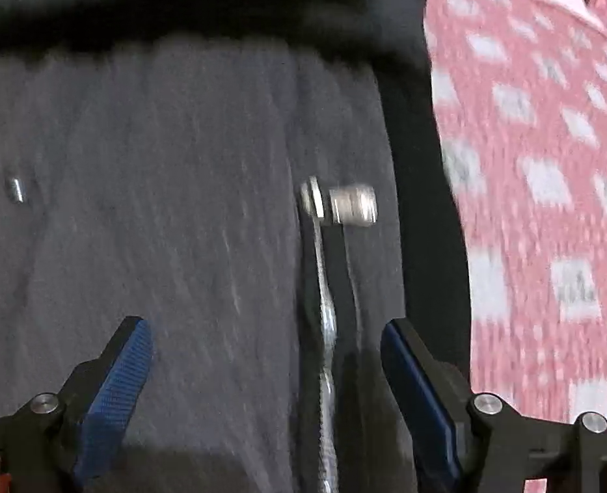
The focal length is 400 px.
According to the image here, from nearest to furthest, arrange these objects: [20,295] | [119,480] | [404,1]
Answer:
[119,480], [20,295], [404,1]

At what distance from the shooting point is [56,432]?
0.06 m

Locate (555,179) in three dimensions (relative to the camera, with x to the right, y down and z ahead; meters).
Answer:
(0.166, -0.040, 0.224)

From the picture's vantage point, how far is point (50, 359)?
0.357ft

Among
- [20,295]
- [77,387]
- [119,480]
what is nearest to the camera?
[77,387]

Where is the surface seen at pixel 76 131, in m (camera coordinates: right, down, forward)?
(-0.104, -0.052, 0.159)

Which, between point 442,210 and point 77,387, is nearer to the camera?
point 77,387

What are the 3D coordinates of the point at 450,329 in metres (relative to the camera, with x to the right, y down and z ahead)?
(0.055, 0.032, 0.142)

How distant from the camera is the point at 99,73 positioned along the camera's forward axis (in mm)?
177

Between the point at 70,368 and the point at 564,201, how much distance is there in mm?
271

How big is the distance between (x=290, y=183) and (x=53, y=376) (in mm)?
112

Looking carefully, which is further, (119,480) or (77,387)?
(119,480)

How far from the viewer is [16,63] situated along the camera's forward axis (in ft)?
0.57

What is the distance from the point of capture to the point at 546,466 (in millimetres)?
61

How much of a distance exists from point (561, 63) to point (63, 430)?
0.46m

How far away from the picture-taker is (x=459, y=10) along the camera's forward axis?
0.32 m

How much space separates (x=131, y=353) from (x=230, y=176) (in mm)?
81

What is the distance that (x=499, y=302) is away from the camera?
6.90 inches

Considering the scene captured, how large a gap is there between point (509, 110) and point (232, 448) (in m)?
0.27

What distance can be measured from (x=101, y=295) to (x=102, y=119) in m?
0.09

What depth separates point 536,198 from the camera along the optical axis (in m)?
0.21

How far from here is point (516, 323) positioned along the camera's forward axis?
0.562ft

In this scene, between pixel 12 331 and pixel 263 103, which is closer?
pixel 12 331
